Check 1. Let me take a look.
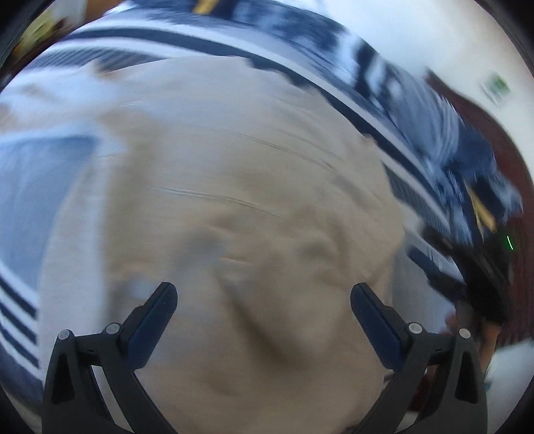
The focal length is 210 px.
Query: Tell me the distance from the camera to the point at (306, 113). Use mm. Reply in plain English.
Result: About 305 mm from the camera.
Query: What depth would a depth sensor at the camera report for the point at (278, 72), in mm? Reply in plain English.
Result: Close to 311 mm.
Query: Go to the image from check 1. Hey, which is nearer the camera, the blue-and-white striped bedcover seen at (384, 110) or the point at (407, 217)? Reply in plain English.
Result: That's the point at (407, 217).
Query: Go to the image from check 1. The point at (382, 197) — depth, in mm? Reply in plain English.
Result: Its depth is about 318 mm.
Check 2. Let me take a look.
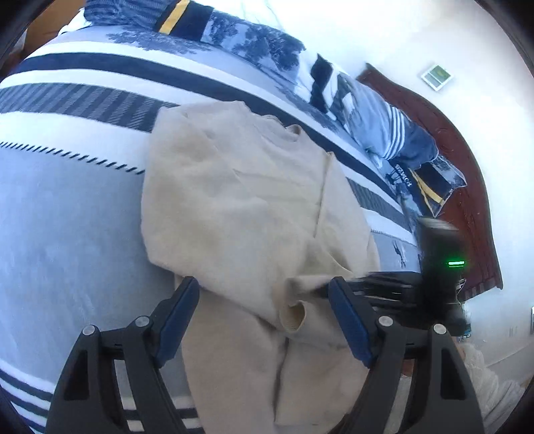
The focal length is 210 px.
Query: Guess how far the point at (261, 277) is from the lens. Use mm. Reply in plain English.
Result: Somewhere near 202 mm.
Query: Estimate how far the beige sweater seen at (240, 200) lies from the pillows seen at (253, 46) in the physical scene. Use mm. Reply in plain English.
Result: Best guess: 721 mm.
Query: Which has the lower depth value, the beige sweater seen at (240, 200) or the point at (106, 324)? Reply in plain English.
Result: the point at (106, 324)
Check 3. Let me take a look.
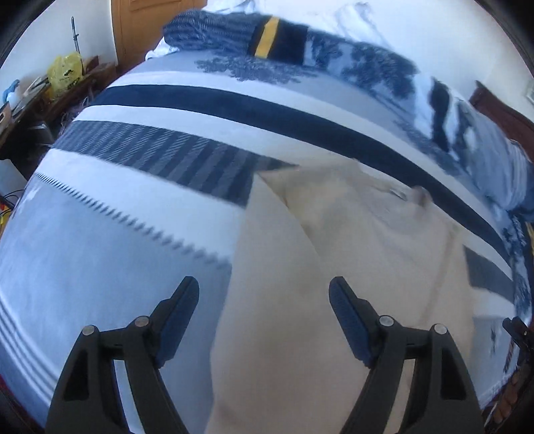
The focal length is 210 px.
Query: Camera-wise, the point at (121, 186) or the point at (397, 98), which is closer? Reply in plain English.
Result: The point at (121, 186) is in front.
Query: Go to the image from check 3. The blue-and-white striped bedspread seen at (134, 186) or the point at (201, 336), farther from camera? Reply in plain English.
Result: I think the blue-and-white striped bedspread seen at (134, 186).
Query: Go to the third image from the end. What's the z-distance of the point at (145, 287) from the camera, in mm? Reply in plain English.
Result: The depth is 122 mm.
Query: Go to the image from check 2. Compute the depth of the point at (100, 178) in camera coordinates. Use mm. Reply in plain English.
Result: About 166 mm.
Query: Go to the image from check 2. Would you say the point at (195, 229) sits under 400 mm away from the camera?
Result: yes
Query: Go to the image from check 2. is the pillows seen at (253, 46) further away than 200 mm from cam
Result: yes
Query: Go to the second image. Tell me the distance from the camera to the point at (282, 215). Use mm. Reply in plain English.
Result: About 270 mm.
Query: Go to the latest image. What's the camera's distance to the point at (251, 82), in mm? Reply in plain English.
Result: I'd estimate 418 mm.
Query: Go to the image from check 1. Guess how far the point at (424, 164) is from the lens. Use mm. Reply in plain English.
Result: Its depth is about 662 mm.
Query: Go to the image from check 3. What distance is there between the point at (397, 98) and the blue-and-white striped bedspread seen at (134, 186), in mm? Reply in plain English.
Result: Around 766 mm.
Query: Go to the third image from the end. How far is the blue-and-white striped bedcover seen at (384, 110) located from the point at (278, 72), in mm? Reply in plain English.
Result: Around 568 mm, point to point.
